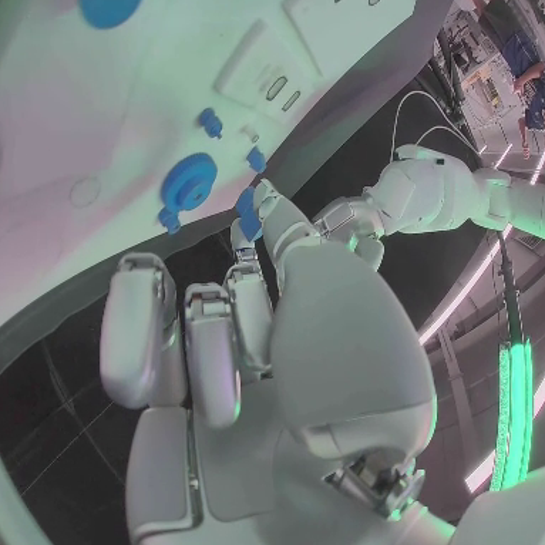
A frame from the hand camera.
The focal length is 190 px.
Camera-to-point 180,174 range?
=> 15.4 centimeters.
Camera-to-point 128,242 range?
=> 18.1 centimeters.
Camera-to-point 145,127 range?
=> 9.9 centimeters.
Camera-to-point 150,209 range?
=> 17.3 centimeters.
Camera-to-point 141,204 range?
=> 15.5 centimeters.
